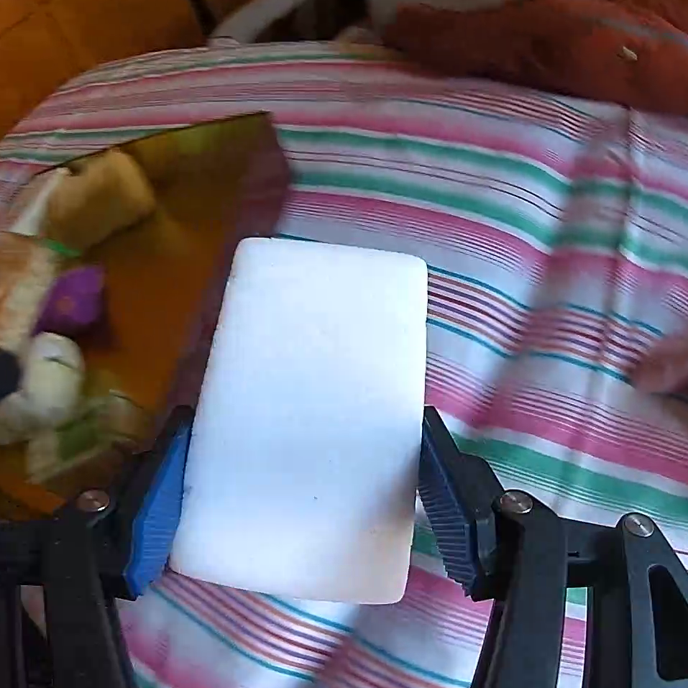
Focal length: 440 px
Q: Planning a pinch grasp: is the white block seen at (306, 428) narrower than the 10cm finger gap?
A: yes
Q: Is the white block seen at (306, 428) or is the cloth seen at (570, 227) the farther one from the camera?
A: the cloth
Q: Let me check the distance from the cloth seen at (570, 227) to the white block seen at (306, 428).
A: 20.9cm
